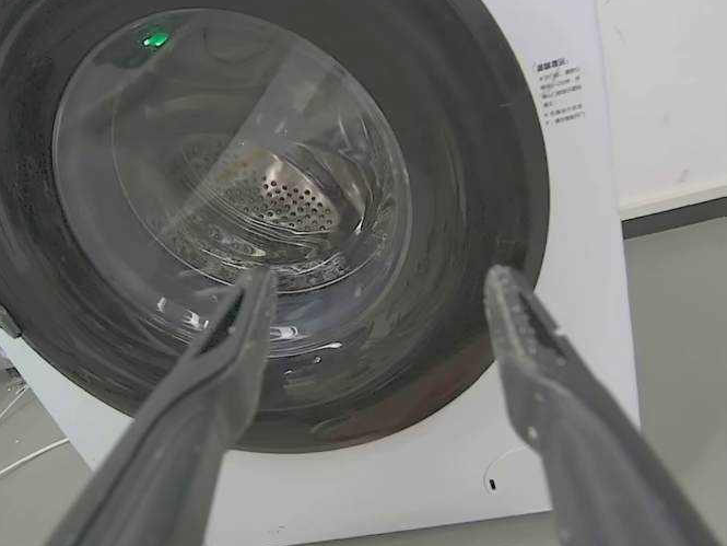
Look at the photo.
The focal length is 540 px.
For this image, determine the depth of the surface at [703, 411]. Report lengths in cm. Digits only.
69
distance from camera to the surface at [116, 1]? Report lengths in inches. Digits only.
14
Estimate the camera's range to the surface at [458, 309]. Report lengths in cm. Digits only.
44
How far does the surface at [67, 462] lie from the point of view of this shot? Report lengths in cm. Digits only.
106
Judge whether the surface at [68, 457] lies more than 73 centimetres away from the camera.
Yes
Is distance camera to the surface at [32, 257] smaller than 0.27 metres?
No
